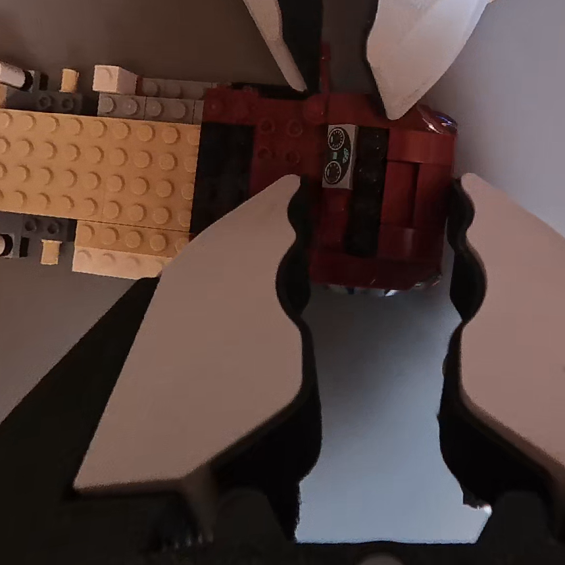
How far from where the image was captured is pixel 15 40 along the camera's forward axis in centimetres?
20.2

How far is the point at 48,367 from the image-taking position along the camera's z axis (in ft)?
0.684

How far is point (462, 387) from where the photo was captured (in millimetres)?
72

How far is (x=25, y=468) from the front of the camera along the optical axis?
0.074 m

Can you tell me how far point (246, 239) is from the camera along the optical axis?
4.19 inches
